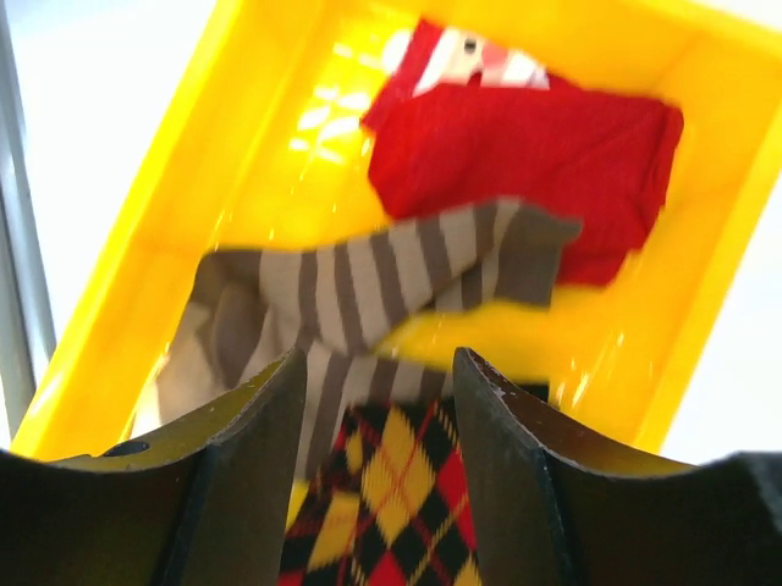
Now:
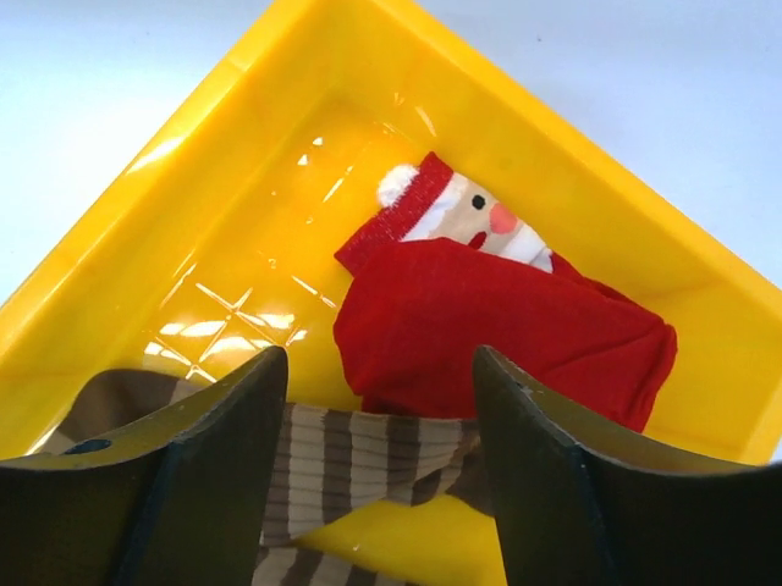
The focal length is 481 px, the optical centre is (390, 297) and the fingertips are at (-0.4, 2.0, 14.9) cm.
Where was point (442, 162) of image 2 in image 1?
[432, 24]
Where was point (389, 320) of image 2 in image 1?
[408, 157]
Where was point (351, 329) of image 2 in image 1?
[381, 173]
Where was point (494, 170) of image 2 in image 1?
[481, 12]
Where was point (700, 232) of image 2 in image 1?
out of view
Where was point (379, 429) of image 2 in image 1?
[412, 238]
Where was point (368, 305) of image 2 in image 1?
[390, 153]
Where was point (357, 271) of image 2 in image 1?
[378, 130]
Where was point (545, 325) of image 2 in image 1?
[546, 130]
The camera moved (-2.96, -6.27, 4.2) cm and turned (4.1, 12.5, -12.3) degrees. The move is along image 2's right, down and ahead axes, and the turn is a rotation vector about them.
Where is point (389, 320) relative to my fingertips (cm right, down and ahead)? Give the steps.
Same point in image 1: (408, 157)
Lens distortion: small
With the camera's turn undone = (408, 157) rotated by (-4.1, -12.5, 12.3) degrees = (329, 188)
Disparity in y = 188 - 320 = -132 px
Pixels from centre = 188 - 297 = -109 px
Depth = (focal length * move down - pixels from centre * move ahead) / disparity = (481 * (-6.27) - (-109) * 4.2) / (-132) = (-3015.87 - (-457.8)) / (-132) = -2558.07 / (-132) = 19.4 cm
Right of the camera = (x - centre x) * depth / focal length = (389 - 390) * 19.4 / 481 = 0.0 cm
Down from the camera = (y - centre y) * depth / focal length = (320 - 297) * 19.4 / 481 = 0.9 cm
From the fingertips = (right, down, depth) - fingertips = (0.0, 0.9, 19.4) - (-0.4, 2.0, 14.9) = (0.4, -1.1, 4.5) cm
Between the fingers? no
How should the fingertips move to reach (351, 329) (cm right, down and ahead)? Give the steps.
Same point in image 1: (381, 173)
Lens distortion: small
With the camera's turn undone = (381, 173) rotated by (-4.1, -12.5, 12.3) degrees = (299, 196)
Disparity in y = 196 - 329 = -133 px
Pixels from centre = 196 - 297 = -101 px
Depth = (focal length * move down - pixels from centre * move ahead) / disparity = (481 * (-6.27) - (-101) * 4.2) / (-133) = (-3015.87 - (-424.2)) / (-133) = -2591.67 / (-133) = 19.5 cm
Right of the camera = (x - centre x) * depth / focal length = (351 - 390) * 19.5 / 481 = -1.6 cm
Down from the camera = (y - centre y) * depth / focal length = (329 - 297) * 19.5 / 481 = 1.3 cm
From the fingertips = (right, down, depth) - fingertips = (-1.6, 1.3, 19.5) - (-0.4, 2.0, 14.9) = (-1.2, -0.7, 4.6) cm
Between the fingers? no
